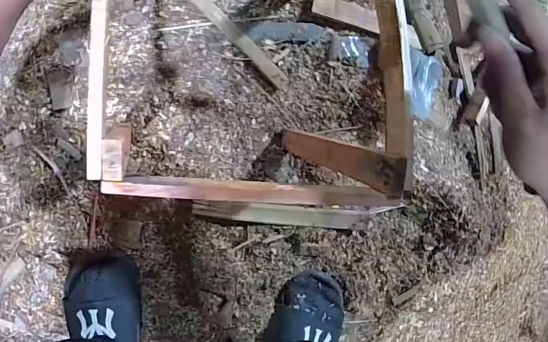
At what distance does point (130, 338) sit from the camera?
1.576ft

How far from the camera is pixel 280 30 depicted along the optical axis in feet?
1.669

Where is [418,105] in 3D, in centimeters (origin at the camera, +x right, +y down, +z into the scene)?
(19.2, -8.0, 48.5)

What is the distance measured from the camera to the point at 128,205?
494 mm

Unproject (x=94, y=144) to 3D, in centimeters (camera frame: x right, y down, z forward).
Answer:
(-12.0, -1.8, 24.8)

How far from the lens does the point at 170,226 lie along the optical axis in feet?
1.700

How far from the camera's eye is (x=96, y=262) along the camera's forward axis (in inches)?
19.48

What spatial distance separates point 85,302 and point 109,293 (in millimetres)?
36

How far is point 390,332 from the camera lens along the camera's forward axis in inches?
24.64

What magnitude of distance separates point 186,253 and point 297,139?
214 mm

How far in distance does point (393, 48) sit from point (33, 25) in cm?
45.1

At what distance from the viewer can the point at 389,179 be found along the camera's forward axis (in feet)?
1.023

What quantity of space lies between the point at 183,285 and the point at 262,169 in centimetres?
19.5

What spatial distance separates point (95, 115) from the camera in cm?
24.6

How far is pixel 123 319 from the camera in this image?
48.2cm

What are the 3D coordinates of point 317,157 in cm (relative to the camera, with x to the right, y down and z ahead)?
(4.9, -1.4, 43.5)
